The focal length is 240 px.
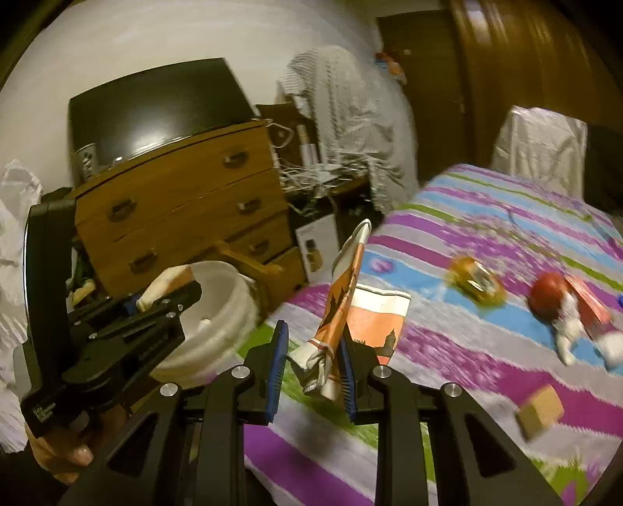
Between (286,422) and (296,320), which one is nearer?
(286,422)

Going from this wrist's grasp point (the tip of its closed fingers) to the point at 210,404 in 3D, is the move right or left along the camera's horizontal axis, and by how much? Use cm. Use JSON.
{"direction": "left", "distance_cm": 3.2}

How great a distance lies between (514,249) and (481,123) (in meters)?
1.80

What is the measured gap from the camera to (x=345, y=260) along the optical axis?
13.6cm

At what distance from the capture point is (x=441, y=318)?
11.64 inches

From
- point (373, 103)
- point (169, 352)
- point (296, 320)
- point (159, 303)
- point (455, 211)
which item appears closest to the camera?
point (169, 352)

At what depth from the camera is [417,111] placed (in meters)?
2.03

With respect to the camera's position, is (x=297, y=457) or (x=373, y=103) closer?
(x=297, y=457)

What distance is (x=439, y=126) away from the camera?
198.0 cm

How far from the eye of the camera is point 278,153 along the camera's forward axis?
1305mm

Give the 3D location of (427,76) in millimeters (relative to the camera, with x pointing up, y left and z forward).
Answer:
(2046, -1262, 1743)

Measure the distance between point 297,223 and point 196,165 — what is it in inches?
21.63

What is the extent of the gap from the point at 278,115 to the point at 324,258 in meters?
0.94

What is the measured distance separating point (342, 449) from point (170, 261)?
78.7 centimetres

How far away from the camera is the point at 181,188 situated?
0.70m

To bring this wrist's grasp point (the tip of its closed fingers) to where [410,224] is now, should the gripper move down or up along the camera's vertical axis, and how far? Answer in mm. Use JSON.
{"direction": "up", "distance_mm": 137}

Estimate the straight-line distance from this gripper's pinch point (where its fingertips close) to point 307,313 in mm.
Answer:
218

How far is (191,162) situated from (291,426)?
81.7cm

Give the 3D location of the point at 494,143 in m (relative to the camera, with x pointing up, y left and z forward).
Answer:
(1.033, -1.542, 1.369)

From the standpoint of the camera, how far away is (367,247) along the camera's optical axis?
1.571 feet

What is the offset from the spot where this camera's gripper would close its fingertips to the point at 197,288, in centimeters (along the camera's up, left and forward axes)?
(1.6, 10.2, 6.8)

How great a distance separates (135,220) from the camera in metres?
0.61

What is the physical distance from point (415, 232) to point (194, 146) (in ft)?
2.44

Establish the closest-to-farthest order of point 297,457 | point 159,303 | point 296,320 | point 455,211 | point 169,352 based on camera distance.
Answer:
point 169,352 → point 159,303 → point 297,457 → point 296,320 → point 455,211

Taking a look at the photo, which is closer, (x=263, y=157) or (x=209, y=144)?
(x=209, y=144)

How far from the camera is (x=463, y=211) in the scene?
1.875 ft

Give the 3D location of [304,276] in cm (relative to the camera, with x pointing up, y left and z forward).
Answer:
(-5.5, 3.2, 124.8)
